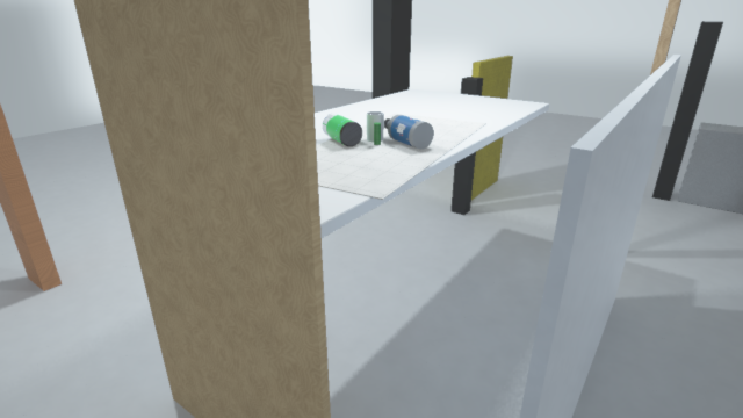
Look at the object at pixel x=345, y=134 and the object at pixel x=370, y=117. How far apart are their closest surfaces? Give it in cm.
3 cm
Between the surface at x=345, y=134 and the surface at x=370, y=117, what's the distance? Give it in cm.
9 cm
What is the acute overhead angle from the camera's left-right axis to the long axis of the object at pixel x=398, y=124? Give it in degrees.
57 degrees
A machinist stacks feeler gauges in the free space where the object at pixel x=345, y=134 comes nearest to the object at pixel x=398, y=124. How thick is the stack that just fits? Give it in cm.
7 cm
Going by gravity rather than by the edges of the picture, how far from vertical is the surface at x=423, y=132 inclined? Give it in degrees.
0 degrees
